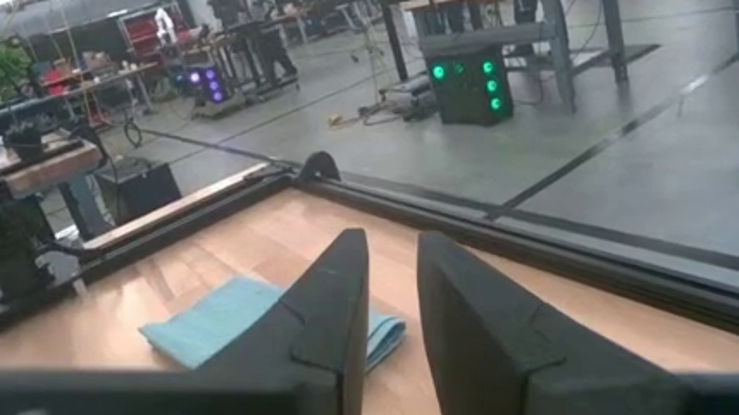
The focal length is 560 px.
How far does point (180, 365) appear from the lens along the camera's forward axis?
46.6 centimetres

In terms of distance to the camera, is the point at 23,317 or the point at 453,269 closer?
the point at 453,269

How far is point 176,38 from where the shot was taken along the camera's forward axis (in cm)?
486.9

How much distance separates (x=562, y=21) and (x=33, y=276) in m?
3.241

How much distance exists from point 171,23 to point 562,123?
3473mm

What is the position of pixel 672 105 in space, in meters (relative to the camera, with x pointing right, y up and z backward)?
(1.618, 0.546, -3.006)

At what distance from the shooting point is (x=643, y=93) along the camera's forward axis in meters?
3.287

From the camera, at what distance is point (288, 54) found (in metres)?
5.126

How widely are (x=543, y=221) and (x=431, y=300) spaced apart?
230.4 cm

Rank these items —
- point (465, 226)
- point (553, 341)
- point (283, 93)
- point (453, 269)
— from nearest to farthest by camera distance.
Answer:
1. point (553, 341)
2. point (453, 269)
3. point (465, 226)
4. point (283, 93)

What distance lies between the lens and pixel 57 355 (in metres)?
0.545

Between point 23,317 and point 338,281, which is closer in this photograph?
point 338,281

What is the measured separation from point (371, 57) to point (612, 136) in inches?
105.60

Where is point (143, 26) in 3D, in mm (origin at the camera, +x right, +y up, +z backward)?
(-1993, 1596, -4723)

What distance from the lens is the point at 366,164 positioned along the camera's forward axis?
3.552 m

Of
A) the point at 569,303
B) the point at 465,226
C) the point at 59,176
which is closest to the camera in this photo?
the point at 569,303

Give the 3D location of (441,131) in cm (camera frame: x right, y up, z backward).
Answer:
(48.0, 51.1, -373.0)

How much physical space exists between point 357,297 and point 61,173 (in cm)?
210.7

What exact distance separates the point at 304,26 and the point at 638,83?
2.910 meters

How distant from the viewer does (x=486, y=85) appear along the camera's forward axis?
3.435m

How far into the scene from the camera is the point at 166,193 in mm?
2645

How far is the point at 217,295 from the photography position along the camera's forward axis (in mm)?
545

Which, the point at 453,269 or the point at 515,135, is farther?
the point at 515,135
